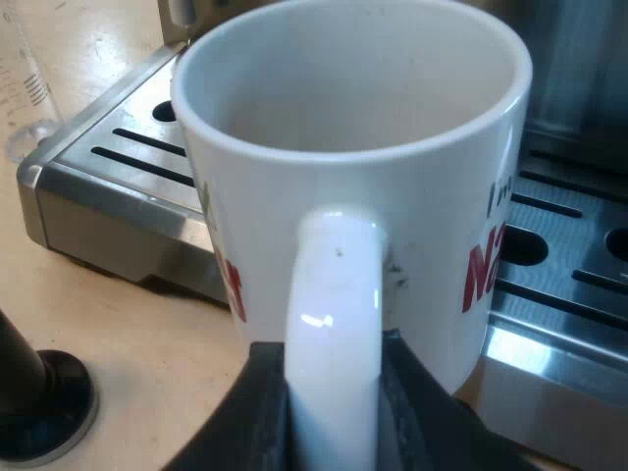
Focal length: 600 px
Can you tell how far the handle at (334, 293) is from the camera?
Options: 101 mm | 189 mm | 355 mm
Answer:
101 mm
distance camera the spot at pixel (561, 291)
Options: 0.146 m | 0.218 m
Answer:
0.218 m
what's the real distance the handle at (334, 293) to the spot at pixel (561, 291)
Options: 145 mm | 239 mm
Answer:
145 mm
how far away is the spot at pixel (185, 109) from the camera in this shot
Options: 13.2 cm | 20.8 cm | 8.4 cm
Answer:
13.2 cm
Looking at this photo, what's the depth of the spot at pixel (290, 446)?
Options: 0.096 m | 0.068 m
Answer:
0.096 m
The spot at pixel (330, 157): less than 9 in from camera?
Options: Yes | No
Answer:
Yes
